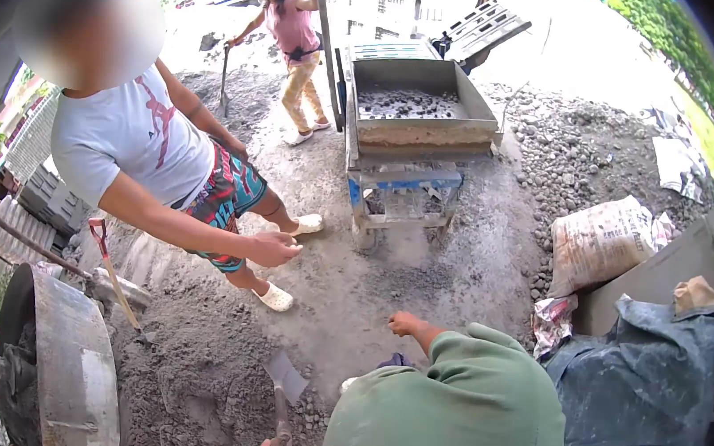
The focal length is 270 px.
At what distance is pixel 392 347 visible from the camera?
131.7 centimetres

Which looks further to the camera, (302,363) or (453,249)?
(453,249)

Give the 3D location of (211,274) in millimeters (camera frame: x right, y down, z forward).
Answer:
(-955, 325, 1593)

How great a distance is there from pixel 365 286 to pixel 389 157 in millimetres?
831

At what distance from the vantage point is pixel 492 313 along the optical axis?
1334 mm

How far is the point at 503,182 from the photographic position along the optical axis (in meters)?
1.74

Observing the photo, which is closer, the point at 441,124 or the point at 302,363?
the point at 441,124

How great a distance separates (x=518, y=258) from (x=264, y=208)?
1.48m

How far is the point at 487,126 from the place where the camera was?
75.0 cm

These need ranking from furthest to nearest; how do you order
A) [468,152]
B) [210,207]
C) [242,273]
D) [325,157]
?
[325,157] > [242,273] > [468,152] > [210,207]

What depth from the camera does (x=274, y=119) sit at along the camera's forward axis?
92.80 inches

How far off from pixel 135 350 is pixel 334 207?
151.7 cm

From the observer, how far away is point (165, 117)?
55.3cm

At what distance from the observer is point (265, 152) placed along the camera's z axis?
2.11 meters

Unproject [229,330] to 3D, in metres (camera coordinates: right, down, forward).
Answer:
(-0.704, 0.586, 1.302)

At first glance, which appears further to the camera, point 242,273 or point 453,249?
point 453,249

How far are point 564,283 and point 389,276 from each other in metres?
1.05

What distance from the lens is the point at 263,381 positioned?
1145 mm

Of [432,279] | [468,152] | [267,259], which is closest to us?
[267,259]

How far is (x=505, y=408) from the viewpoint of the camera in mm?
143

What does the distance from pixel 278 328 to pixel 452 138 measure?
4.167ft

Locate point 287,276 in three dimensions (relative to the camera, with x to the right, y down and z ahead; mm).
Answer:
(-403, 306, 1525)

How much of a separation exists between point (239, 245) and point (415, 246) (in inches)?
44.98
